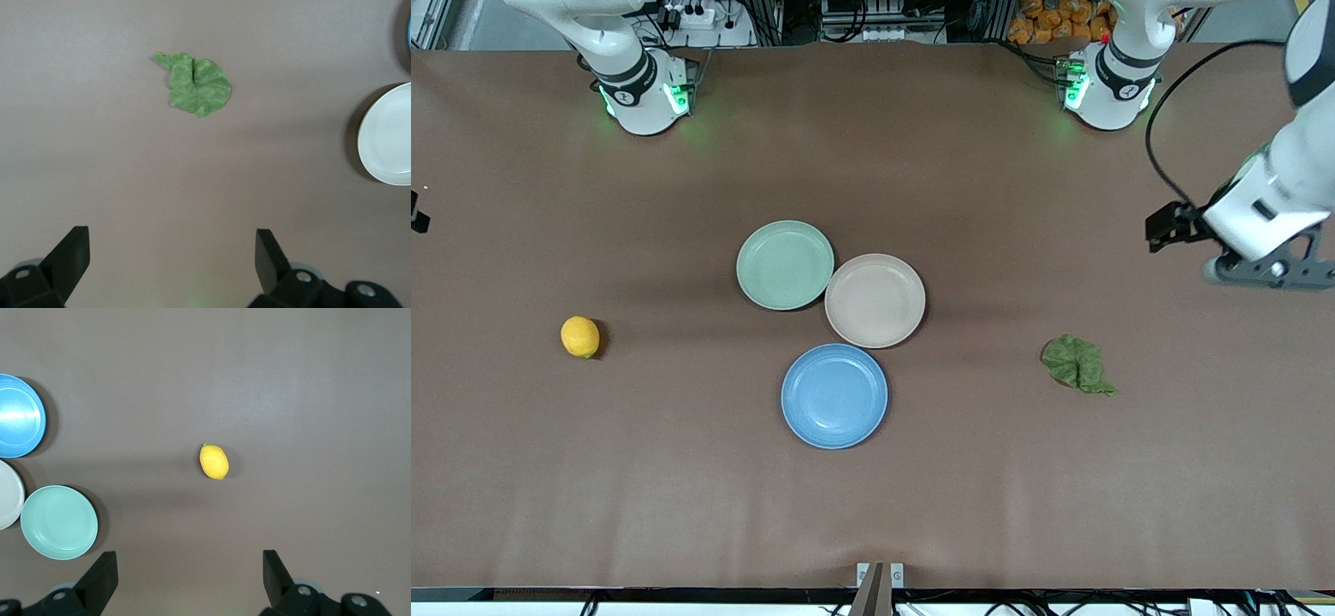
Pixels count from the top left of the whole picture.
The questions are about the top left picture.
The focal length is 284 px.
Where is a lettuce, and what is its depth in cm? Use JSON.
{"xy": [196, 84], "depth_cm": 51.0}
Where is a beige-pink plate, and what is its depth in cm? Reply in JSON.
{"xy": [393, 133], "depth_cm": 52.6}
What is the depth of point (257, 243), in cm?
14.7
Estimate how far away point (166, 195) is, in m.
0.572
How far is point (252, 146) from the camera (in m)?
0.544
